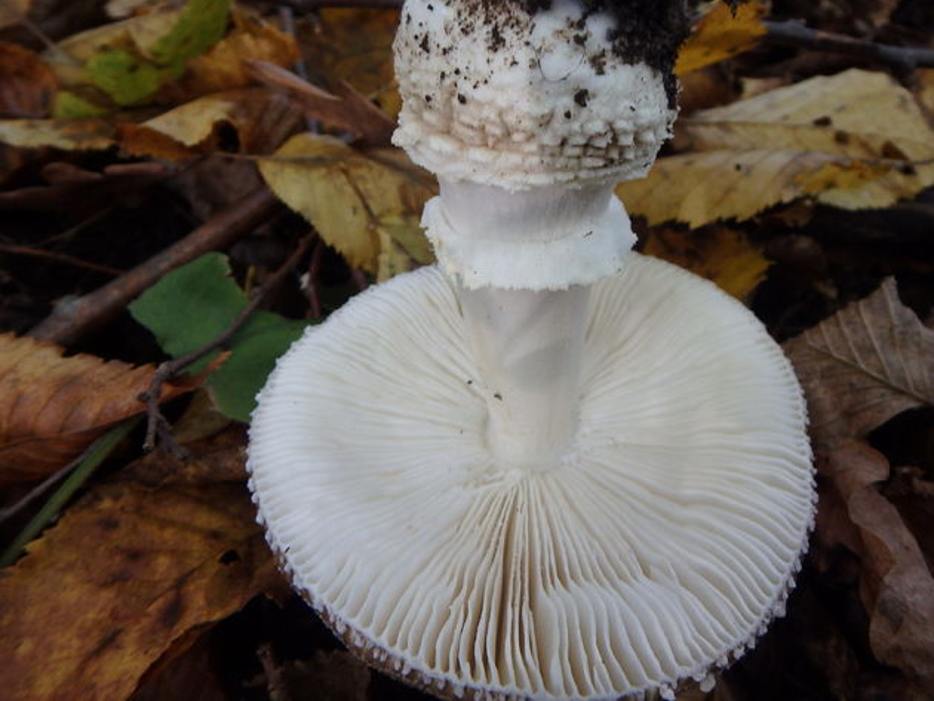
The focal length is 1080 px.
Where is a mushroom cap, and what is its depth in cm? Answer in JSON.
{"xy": [541, 535], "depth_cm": 16.8}
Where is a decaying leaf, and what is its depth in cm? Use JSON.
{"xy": [795, 153], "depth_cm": 22.9}
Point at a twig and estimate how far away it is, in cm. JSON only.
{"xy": [153, 268], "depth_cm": 21.5}
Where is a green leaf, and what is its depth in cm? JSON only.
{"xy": [206, 319], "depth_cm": 20.1}
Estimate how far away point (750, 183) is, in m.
0.222
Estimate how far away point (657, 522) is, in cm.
16.4
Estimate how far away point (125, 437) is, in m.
0.196
